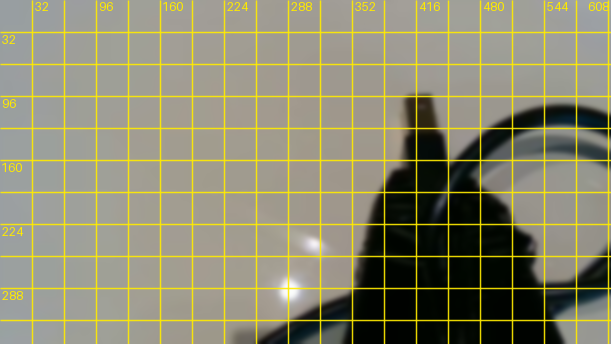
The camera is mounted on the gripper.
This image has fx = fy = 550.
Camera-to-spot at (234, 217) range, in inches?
The spot at (234, 217) sits about 6.1 inches away.

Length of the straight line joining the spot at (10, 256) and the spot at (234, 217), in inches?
Estimated: 2.3 inches.

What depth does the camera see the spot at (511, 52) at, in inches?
It's about 6.3 inches away.

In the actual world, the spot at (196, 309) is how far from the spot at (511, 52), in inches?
4.6 inches or so.

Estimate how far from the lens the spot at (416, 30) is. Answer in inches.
Around 6.7 inches.

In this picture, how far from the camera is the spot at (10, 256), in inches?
Around 6.0 inches.

